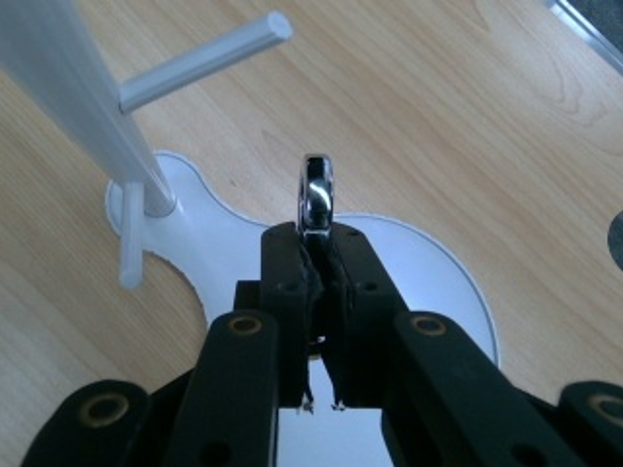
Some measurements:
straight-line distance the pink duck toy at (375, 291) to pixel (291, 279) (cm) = Pink duck toy not visible
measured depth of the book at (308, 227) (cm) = Not found
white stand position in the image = (405, 263)
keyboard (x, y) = Not in the image
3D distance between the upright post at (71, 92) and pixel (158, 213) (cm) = 13
